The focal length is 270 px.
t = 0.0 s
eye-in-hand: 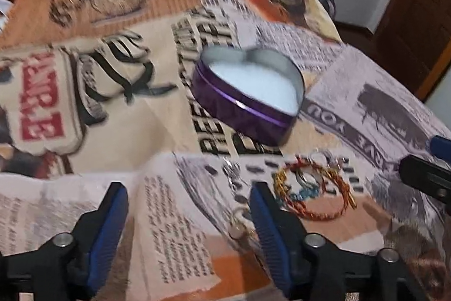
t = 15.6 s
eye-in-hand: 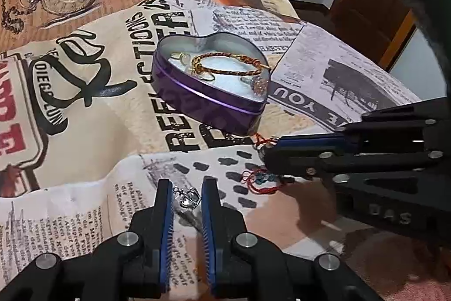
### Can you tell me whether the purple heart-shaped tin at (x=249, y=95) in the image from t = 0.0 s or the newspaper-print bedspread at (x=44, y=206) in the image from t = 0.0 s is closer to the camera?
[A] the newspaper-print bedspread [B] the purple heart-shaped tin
[A]

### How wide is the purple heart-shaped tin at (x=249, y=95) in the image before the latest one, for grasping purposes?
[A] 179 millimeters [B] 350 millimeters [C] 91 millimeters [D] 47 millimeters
[C]

